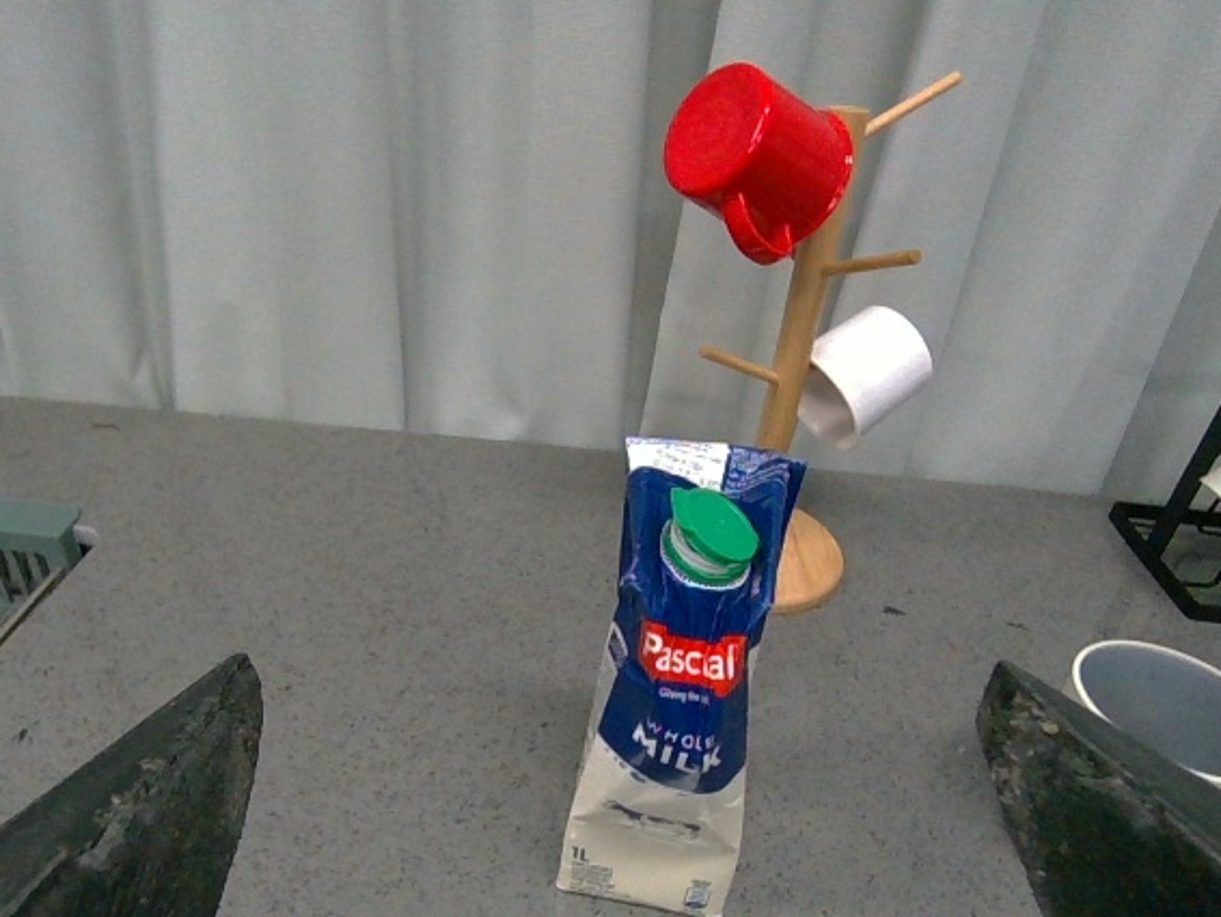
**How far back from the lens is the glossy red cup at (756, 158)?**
Maybe 0.396 metres.

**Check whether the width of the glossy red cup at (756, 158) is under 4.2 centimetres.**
No

